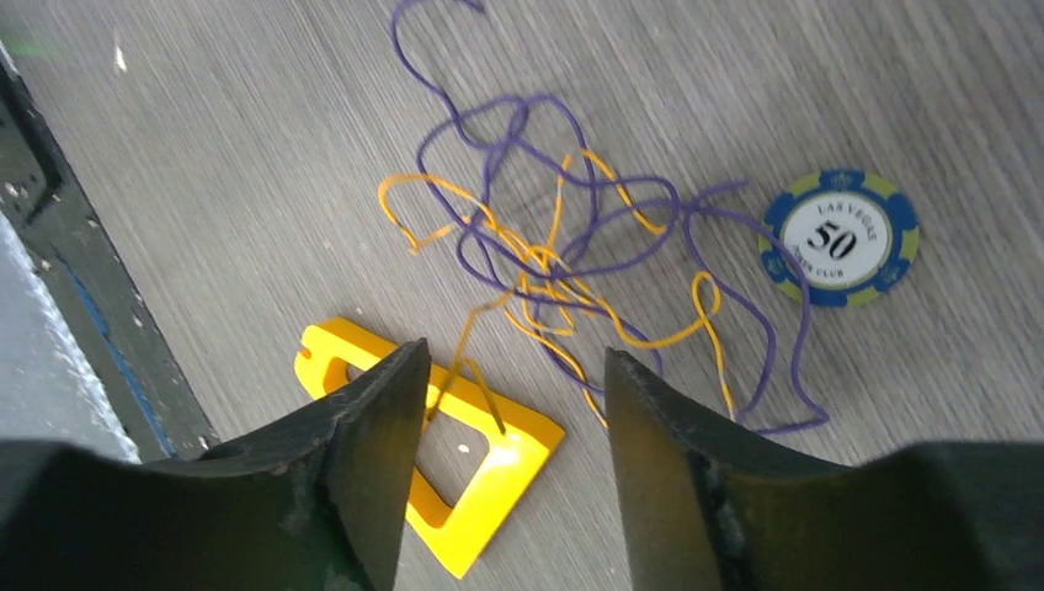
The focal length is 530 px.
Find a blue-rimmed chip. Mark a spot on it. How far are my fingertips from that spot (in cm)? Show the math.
Where the fingertips would meet: at (513, 357), depth: about 14.9 cm
Blue-rimmed chip: at (842, 218), depth: about 15.0 cm
Ahead = object depth - fingertip depth = 15.0 - 14.9 = 0.1 cm
Right of the fingertips: about 9.3 cm
Down from the fingertips: about -3.9 cm
Straight-line distance = sqrt(ahead^2 + right^2 + down^2) = sqrt(0.1^2 + 9.3^2 + (-3.9)^2) = 10.1 cm
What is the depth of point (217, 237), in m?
0.287
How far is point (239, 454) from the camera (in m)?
0.072
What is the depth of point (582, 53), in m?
0.173
